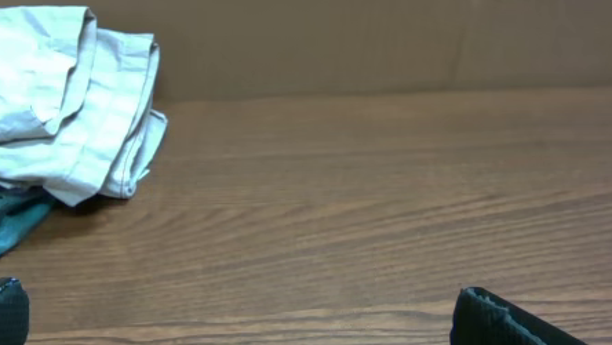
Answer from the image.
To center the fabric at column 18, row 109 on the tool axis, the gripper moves 16.7 centimeters left and 5.0 centimeters down.
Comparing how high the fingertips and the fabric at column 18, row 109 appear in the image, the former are lower.
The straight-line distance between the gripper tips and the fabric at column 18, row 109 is 29.5 centimeters.
